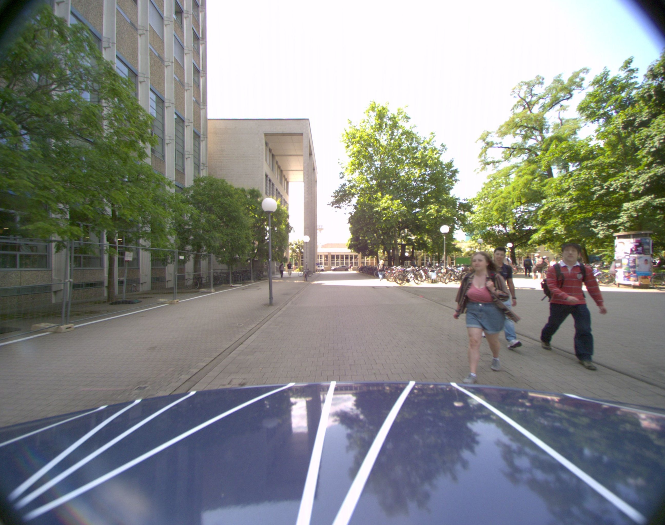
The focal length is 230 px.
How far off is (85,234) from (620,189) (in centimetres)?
2299

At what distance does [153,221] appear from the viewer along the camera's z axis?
28.8 ft

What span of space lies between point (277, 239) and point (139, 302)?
10.7 m

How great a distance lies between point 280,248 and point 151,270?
10.5m

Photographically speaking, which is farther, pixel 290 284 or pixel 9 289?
pixel 290 284

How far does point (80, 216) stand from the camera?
621cm

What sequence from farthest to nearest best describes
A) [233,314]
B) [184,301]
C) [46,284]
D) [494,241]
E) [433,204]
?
[494,241]
[433,204]
[46,284]
[184,301]
[233,314]

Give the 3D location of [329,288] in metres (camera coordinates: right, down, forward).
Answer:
(-0.31, 1.54, 15.41)

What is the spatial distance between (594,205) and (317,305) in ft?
63.8

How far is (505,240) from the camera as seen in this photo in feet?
121

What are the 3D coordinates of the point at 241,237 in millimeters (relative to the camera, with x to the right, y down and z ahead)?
(-5626, -1654, 14168)

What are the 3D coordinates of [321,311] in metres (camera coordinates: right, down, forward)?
(-0.42, 1.62, 8.10)

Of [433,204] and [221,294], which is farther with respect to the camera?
[433,204]

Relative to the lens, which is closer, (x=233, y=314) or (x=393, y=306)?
(x=233, y=314)

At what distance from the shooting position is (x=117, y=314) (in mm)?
7395

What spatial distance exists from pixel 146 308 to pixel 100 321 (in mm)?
2742

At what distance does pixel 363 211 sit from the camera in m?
24.9

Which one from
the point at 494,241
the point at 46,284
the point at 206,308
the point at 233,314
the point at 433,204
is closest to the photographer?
the point at 233,314

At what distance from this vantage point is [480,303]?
119 inches

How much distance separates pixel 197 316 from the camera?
725 centimetres

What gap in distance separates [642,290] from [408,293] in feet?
32.2

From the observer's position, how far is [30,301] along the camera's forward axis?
1108 centimetres

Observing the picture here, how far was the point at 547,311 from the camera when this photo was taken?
11.9 feet
